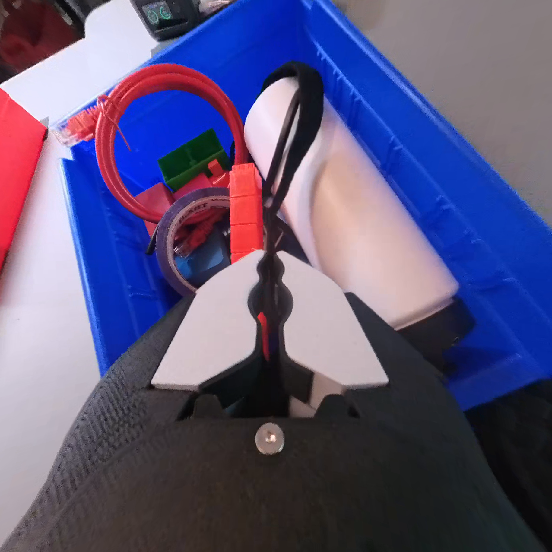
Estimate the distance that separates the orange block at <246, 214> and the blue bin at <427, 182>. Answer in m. 0.109 m
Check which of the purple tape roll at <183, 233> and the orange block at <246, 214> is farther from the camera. The purple tape roll
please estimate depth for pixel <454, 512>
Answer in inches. 1.6 in
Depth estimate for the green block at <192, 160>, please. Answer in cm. 22.5 cm
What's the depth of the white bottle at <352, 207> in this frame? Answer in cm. 15.1 cm
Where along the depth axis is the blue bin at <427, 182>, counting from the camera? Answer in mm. 141 mm
